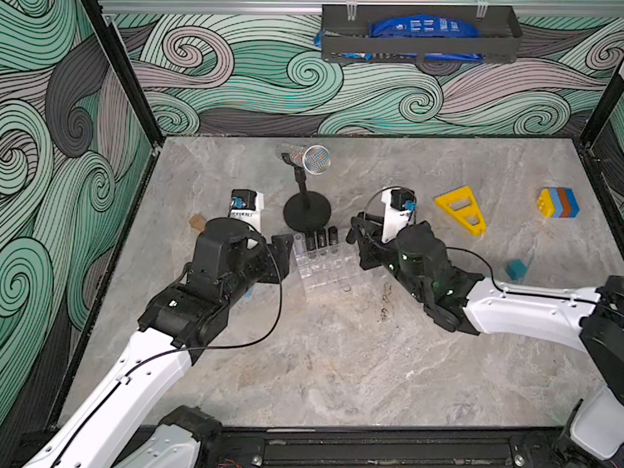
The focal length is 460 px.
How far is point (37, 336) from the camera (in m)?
0.807
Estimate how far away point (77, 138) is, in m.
0.931
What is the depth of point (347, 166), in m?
1.172
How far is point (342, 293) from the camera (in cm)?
94.6
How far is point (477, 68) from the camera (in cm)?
112.7
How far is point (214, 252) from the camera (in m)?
0.555
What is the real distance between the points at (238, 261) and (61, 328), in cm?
53.5
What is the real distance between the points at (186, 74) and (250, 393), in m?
0.750
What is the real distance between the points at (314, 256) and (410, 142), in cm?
44.2
